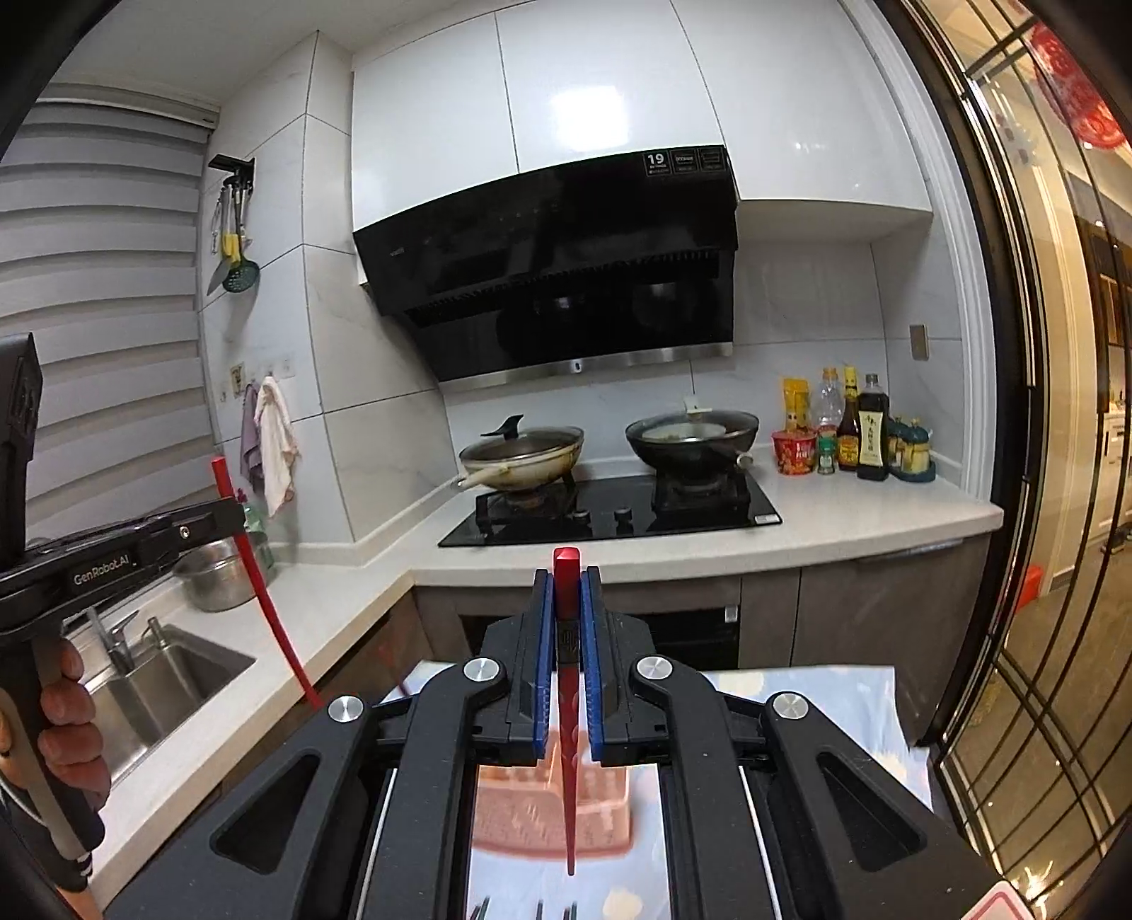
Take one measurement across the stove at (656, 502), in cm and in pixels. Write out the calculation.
Physical span ≈ 70.8 cm
Opposite edges: (471, 514), (764, 496)
Apparent span = √((764 − 471)² + (514 − 496)²) = 294 px
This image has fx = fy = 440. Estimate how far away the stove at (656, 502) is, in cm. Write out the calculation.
Distance = focal length × physical span / apparent span = 440 × 70.8 / 294 = 106.0 cm
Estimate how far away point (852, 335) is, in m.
1.087
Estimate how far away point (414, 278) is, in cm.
94.8
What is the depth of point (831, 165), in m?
0.650
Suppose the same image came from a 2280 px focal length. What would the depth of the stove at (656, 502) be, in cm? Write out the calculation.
Distance = focal length × physical span / apparent span = 2280 × 70.8 / 294 = 549.1 cm
